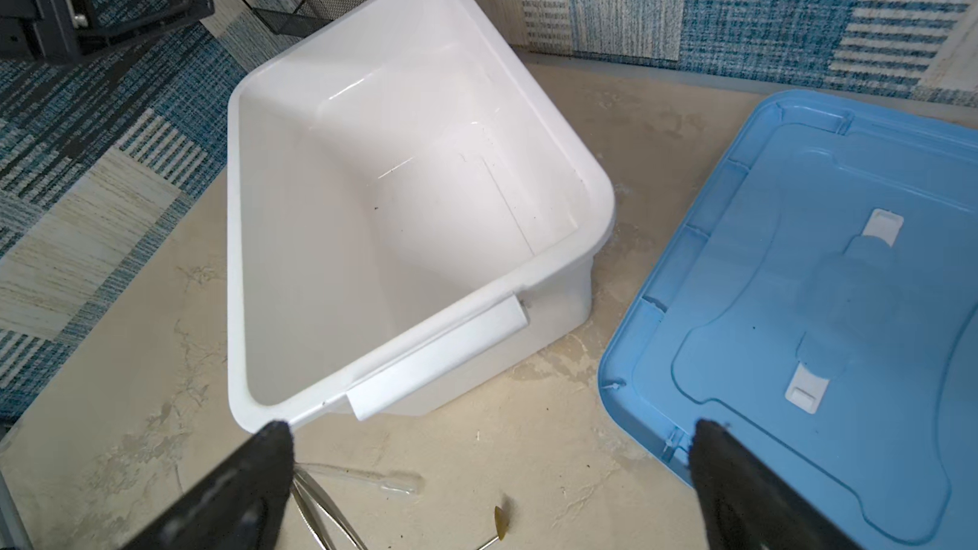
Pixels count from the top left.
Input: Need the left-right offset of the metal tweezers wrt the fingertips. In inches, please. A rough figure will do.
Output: left by 6 inches
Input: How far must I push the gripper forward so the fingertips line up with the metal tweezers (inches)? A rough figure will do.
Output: 6 inches
